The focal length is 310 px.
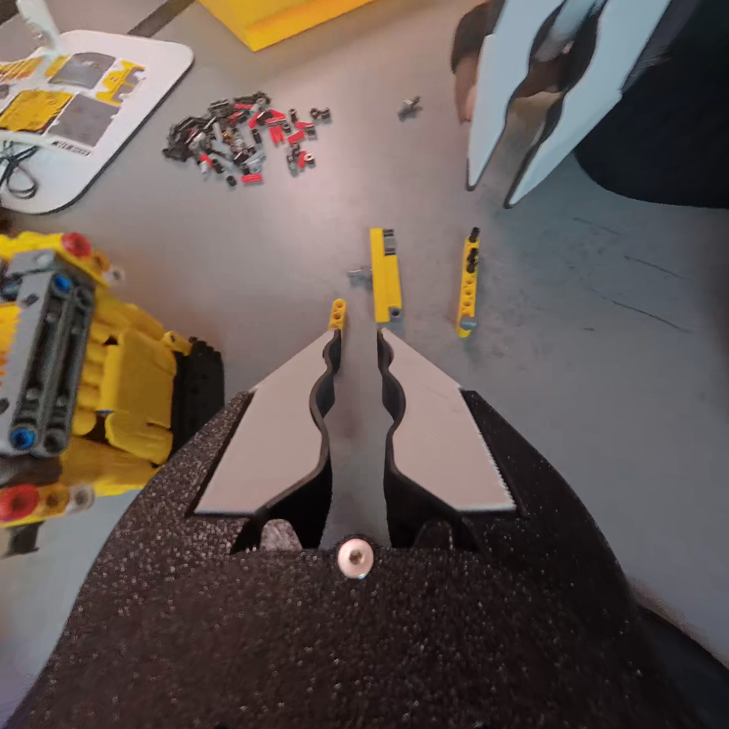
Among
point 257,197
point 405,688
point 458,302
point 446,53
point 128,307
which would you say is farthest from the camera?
point 446,53

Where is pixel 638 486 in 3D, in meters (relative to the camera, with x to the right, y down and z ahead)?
(0.135, 0.060, 0.151)

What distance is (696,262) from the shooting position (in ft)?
0.639

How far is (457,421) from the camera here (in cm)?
8.6

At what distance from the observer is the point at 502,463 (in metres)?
0.073

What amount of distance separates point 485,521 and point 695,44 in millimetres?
353

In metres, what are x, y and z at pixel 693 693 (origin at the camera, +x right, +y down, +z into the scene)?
(0.119, 0.118, 0.110)

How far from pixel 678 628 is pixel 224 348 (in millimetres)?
259

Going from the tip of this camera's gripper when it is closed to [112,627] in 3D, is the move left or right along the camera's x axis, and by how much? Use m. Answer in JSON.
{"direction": "left", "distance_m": 0.039}

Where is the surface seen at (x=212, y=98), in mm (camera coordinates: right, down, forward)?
(-137, -240, 276)

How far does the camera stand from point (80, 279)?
102mm

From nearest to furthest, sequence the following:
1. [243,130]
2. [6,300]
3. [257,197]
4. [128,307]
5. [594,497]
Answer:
[6,300]
[128,307]
[594,497]
[257,197]
[243,130]

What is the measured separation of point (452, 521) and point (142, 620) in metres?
0.055

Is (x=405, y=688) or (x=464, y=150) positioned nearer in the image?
(x=405, y=688)

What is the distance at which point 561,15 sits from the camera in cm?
16.0

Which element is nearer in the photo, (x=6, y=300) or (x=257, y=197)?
(x=6, y=300)

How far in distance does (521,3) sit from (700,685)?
0.291m

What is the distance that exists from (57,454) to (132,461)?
0.030 m

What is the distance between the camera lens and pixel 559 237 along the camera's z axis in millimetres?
207

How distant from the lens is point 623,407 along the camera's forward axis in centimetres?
16.5

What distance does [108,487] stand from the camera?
0.104 meters

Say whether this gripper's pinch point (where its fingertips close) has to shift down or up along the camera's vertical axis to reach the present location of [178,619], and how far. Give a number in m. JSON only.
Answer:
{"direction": "down", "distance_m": 0.052}

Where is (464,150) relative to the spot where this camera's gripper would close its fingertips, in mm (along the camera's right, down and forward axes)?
(79, -154, 87)

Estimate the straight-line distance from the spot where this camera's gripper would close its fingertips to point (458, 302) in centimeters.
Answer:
7.6

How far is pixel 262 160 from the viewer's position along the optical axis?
0.246 metres

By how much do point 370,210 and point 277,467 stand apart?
0.670 feet

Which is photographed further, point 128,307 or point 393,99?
point 393,99
